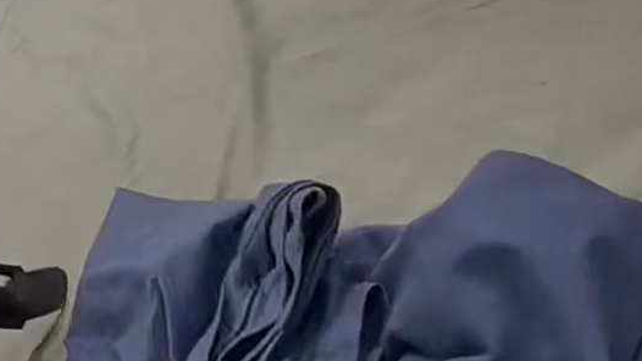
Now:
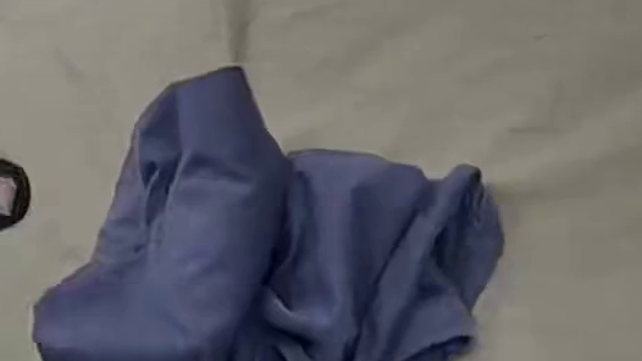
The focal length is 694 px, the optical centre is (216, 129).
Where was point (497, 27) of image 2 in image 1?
[508, 70]
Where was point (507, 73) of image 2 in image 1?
[516, 117]
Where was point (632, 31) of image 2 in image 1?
[639, 73]
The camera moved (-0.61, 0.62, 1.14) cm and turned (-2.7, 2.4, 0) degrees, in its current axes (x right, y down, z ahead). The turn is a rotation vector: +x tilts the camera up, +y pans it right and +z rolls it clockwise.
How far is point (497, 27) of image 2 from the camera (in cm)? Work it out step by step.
Same point in image 1: (508, 70)
Lens distortion: too large to triangulate
Depth by eye ≈ 35.5 cm
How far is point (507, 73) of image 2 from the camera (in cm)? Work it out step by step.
Same point in image 1: (516, 117)
Lens distortion: too large to triangulate
Depth by eye ≈ 33.6 cm
